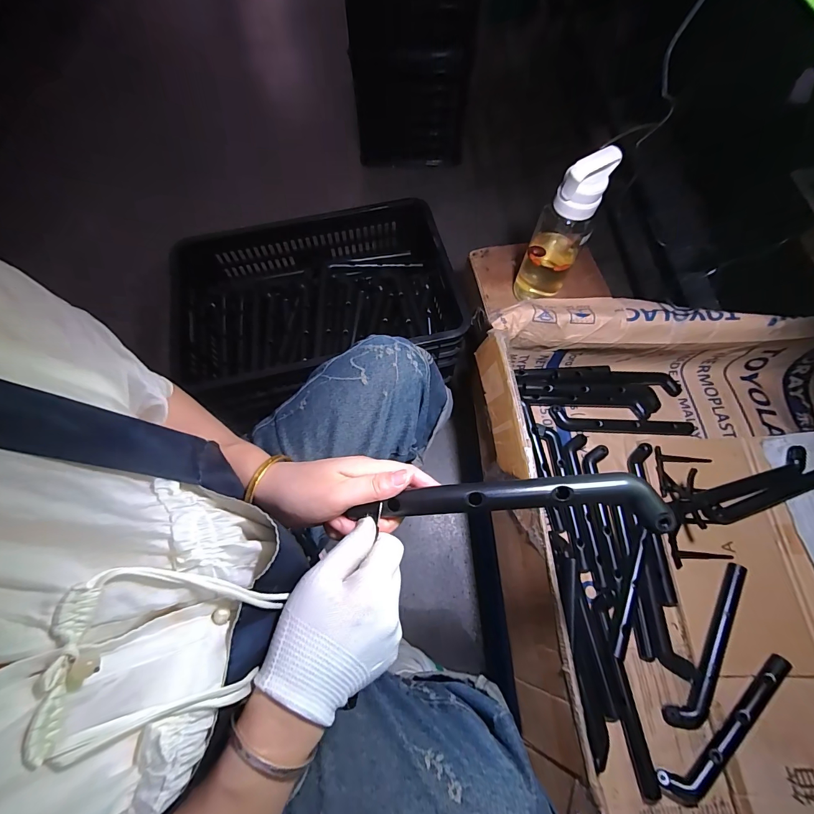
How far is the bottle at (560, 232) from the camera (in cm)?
65.6
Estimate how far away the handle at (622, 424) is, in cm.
66.1
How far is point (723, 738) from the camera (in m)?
0.484
